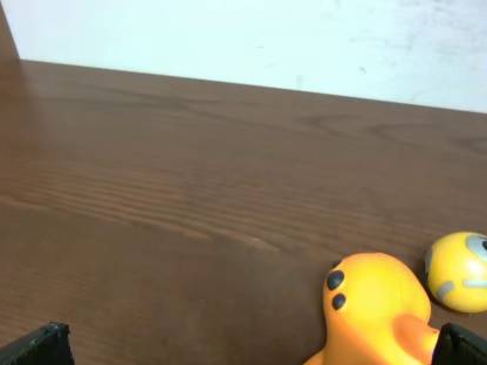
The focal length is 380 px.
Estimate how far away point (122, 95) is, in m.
0.564
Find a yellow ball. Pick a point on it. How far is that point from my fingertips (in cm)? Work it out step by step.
Where the fingertips would meet: pixel (243, 345), depth: about 9.5 cm
Yellow ball: pixel (467, 261), depth: about 25.5 cm
Ahead = object depth - fingertip depth = 25.5 - 9.5 = 16.0 cm
Right of the fingertips: about 14.9 cm
Down from the fingertips: about 0.0 cm
Distance = sqrt(ahead^2 + right^2 + down^2) = sqrt(16.0^2 + 14.9^2 + 0.0^2) = 21.9 cm
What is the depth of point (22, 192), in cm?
37.9
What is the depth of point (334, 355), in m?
0.211
